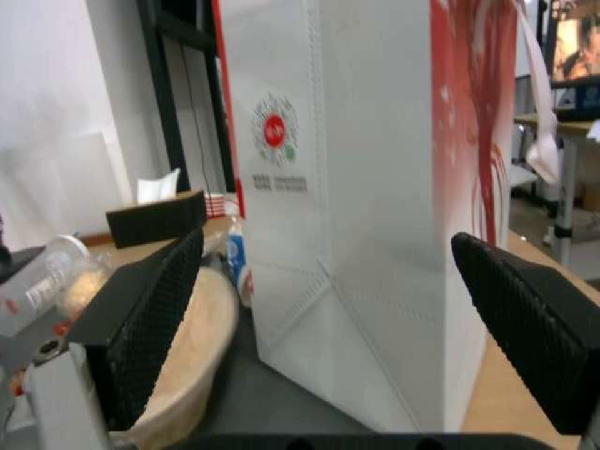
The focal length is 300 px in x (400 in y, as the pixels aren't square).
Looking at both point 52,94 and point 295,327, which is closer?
point 295,327

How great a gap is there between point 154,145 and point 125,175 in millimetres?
158

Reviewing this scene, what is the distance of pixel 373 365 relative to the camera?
219 millimetres

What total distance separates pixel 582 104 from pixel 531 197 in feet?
6.383

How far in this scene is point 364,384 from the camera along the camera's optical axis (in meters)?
0.230

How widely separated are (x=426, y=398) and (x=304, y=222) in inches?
4.83

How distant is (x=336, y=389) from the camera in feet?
0.830

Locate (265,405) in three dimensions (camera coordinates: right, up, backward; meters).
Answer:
(-0.031, -0.123, -0.280)

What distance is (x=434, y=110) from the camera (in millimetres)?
153

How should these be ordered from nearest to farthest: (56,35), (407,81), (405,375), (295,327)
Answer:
(407,81) < (405,375) < (295,327) < (56,35)

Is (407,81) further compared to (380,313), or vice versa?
(380,313)

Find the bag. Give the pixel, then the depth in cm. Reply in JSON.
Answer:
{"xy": [350, 187], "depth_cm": 19.8}

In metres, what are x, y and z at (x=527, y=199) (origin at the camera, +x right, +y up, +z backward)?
(2.031, 0.195, -2.646)

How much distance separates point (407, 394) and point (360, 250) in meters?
0.080

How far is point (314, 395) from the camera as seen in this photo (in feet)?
0.914

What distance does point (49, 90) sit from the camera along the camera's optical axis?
2.643 ft

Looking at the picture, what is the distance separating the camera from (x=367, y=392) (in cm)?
23.0

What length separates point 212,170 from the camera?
136.2 cm
